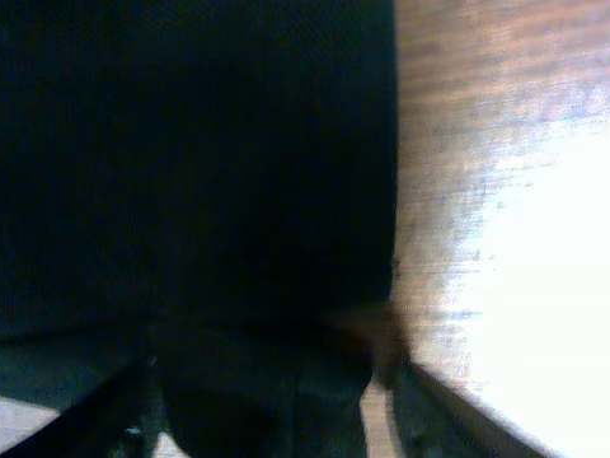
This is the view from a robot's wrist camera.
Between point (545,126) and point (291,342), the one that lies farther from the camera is point (291,342).
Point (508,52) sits seventy millimetres from the camera.
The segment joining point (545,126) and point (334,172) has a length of thirty-seven millimetres.
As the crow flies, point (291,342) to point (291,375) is eight millimetres.
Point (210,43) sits seventy-one millimetres from the camera.
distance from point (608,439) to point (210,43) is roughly one hundred twenty millimetres
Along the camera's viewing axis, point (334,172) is seventy-nine millimetres out.
